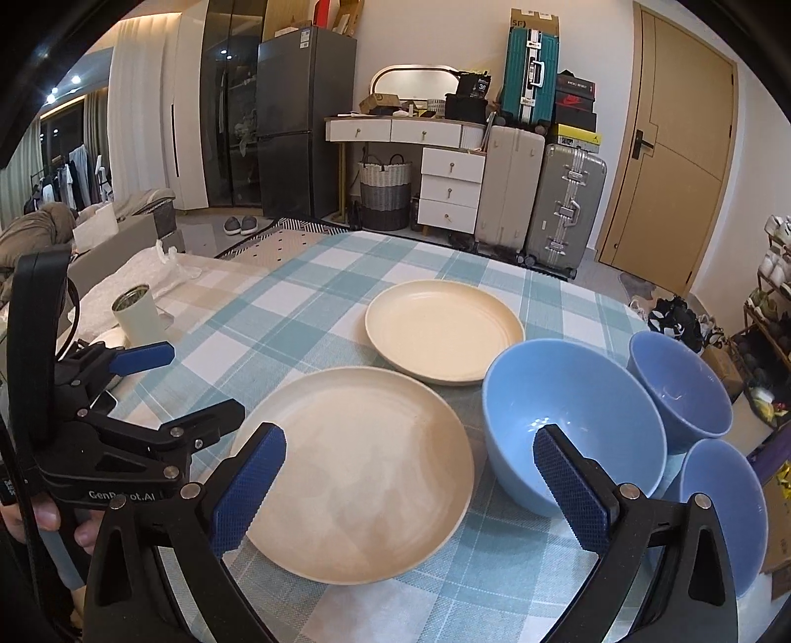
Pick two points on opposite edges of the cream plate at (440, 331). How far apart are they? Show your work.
True size ≈ 21.3 cm
Opposite edges: (367, 332), (524, 332)
Size in pixels = 524 - 367 = 157 px
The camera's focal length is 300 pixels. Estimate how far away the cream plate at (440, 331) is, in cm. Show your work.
Distance = focal length × true size / size in pixels = 300 × 21.3 / 157 = 40.7 cm
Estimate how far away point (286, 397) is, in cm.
28.8
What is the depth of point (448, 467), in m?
0.24
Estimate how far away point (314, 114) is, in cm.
152.1
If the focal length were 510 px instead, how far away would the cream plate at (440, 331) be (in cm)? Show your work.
Distance = focal length × true size / size in pixels = 510 × 21.3 / 157 = 69.2 cm
